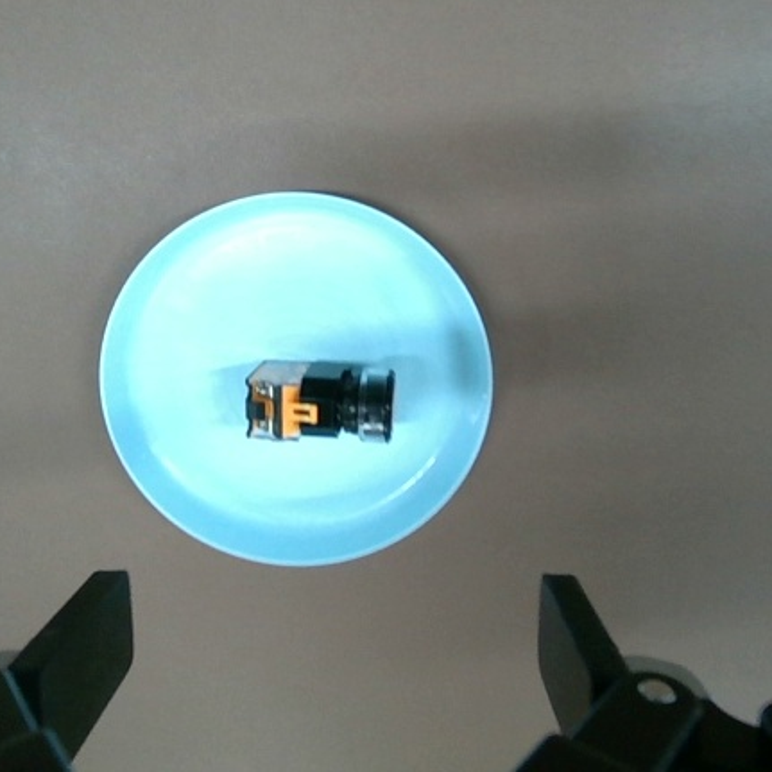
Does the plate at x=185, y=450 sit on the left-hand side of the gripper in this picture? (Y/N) Y
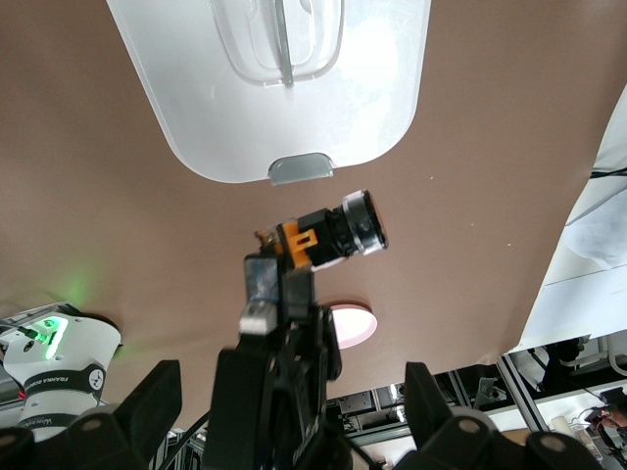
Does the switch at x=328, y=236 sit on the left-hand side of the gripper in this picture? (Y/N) N
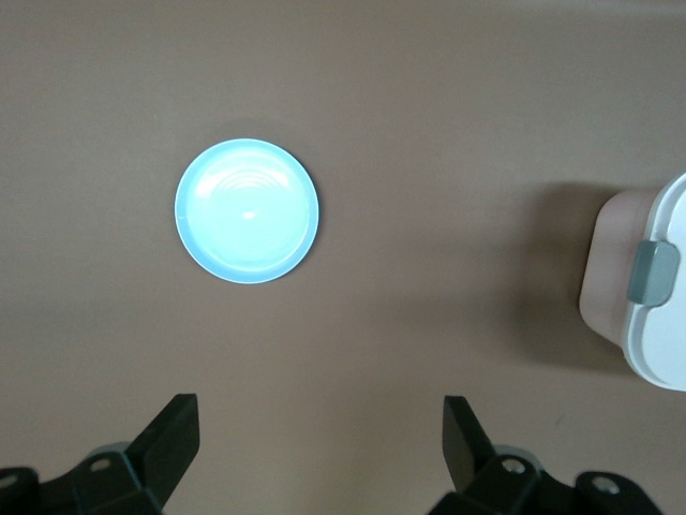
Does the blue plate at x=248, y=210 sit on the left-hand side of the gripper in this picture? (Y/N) Y
